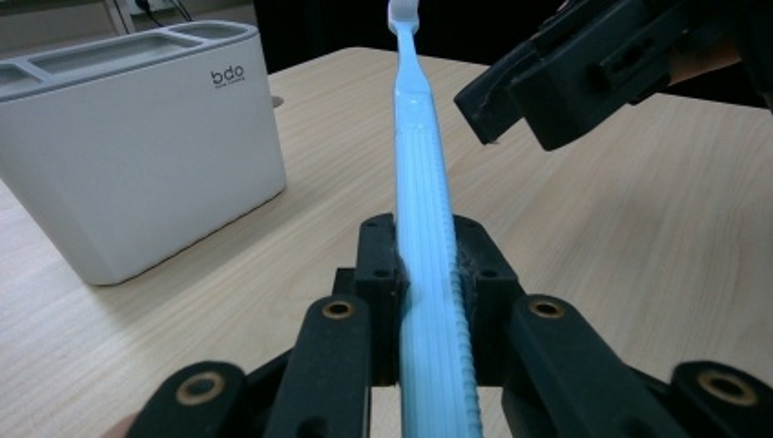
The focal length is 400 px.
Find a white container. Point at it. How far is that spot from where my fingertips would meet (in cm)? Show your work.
Where the fingertips would meet: pixel (420, 245), depth: about 11.4 cm
White container: pixel (141, 152), depth: about 20.1 cm
Ahead = object depth - fingertip depth = 20.1 - 11.4 = 8.7 cm
Right of the fingertips: about -13.5 cm
Down from the fingertips: about -4.2 cm
Total distance = sqrt(ahead^2 + right^2 + down^2) = sqrt(8.7^2 + (-13.5)^2 + (-4.2)^2) = 16.6 cm
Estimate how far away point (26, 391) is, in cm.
17.5
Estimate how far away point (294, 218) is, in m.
0.268
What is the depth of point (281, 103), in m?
0.455
